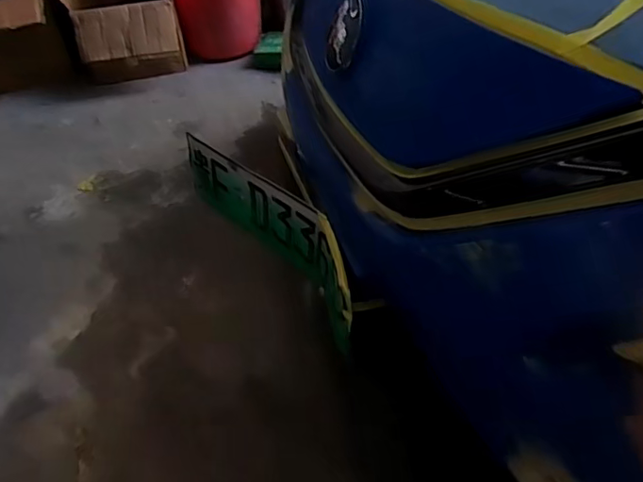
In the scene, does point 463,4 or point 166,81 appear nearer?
point 463,4

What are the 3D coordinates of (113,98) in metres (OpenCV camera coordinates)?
(-0.758, -0.518, 1.978)

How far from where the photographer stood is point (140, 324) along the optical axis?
115.2 centimetres

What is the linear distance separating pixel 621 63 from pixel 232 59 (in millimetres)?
1878

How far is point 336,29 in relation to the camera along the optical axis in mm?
715

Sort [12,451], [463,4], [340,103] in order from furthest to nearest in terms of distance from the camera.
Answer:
[12,451]
[340,103]
[463,4]

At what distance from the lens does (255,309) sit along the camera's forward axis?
119.7 cm

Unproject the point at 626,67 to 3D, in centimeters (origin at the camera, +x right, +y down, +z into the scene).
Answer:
(22.1, -12.6, 42.1)

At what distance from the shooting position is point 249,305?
120.4cm

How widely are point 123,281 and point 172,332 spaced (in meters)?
0.193

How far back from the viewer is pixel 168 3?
1.958 metres

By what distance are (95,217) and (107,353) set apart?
1.775 ft

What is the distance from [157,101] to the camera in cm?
200.8

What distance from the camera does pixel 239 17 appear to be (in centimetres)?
205.4

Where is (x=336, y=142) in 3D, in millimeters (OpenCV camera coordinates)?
(18, -126, 720)

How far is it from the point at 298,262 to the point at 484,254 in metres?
0.450

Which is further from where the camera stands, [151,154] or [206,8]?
[206,8]

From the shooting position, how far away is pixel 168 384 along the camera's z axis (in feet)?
3.414

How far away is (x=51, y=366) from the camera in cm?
104.9

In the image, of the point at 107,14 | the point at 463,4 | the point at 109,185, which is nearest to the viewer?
the point at 463,4

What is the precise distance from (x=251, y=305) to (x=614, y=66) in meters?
0.900

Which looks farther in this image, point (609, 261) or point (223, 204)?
point (223, 204)

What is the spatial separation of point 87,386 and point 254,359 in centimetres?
32.8
